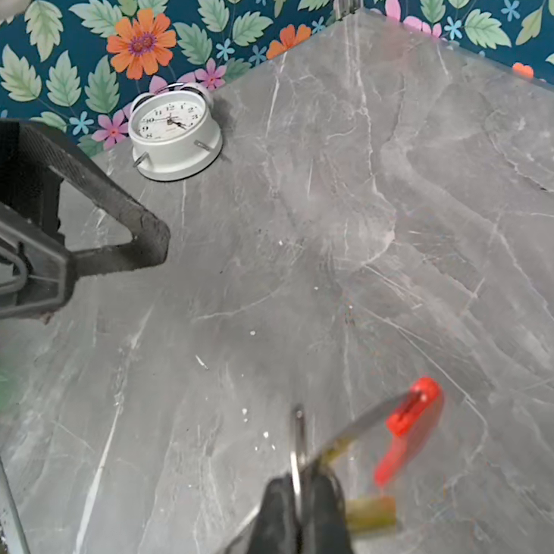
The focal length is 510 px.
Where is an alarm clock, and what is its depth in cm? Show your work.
Pixel: (173, 123)
Opposite edges: (132, 145), (215, 119)
Size in pixels = sqrt((215 - 132)^2 + (145 - 119)^2) = 87 px
True size: about 10.4 cm
Distance = focal length * true size / size in pixels = 510 * 10.4 / 87 = 61.0 cm
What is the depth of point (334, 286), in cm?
49.5
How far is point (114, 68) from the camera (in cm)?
73.9
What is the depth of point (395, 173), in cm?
58.9
